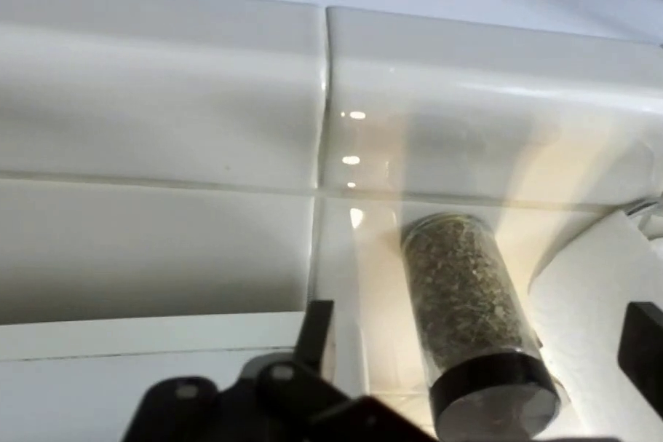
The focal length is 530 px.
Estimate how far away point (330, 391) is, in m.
0.108
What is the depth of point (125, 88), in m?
0.181
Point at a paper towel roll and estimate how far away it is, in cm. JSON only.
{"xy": [608, 271], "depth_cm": 23.2}
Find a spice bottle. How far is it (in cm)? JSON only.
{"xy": [491, 388], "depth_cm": 17.9}
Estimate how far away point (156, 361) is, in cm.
22.1
